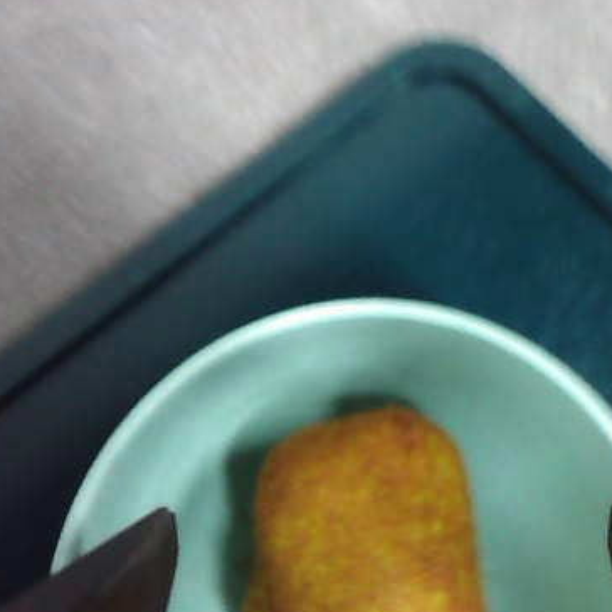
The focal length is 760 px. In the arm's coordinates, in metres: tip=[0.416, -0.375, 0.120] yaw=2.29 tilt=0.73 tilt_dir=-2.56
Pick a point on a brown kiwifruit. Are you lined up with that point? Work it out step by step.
Brown kiwifruit: at (369, 572)
Spot straight below the gripper: (379, 550)
Gap right in the picture ≈ -0.002 m
Gap up in the picture ≈ -0.005 m
Picture right, in the arm's axes = (cos(yaw), sin(yaw)) = (cos(2.29), sin(2.29)) = (-0.659, 0.752)
Picture up, in the arm's axes = (-sin(yaw), cos(yaw)) = (-0.752, -0.659)
Move = gap right · picture right + gap up · picture up = -0.002 · (-0.659, 0.752) + (-0.005) · (-0.752, -0.659) = (0.005, 0.002) m
Target = tip + move = (0.416, -0.375) + (0.005, 0.002) = (0.421, -0.373) m
Distance to move = √(0.005² + 0.002²) = 0.005 m
Lined up (within 0.02 m)? 0.005 < 0.02, so yes
